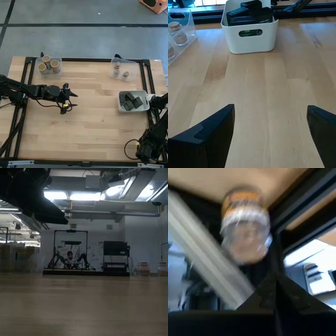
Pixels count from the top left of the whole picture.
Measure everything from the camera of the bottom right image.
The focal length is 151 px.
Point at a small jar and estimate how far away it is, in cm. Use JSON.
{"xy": [248, 238], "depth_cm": 11.5}
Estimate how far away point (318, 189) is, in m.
0.12
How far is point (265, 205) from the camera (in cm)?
15.6
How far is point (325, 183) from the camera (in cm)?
12.0
